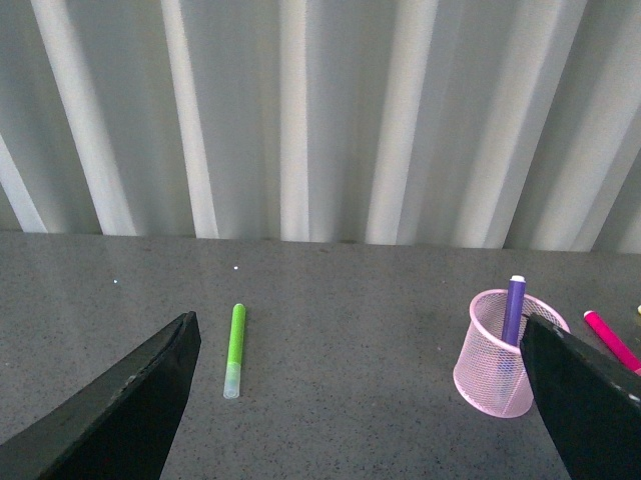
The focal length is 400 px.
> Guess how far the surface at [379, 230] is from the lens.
26.4 inches or so.
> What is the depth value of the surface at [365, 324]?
Depth: 20.0 inches.
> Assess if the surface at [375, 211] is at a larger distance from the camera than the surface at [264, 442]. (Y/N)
Y
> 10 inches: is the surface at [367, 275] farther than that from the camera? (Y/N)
Y
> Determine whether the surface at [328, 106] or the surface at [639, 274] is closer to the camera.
Closer: the surface at [328, 106]
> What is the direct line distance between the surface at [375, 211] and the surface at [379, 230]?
The distance is about 1.4 inches.
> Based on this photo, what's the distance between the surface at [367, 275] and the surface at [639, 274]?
Around 17.7 inches, point to point.
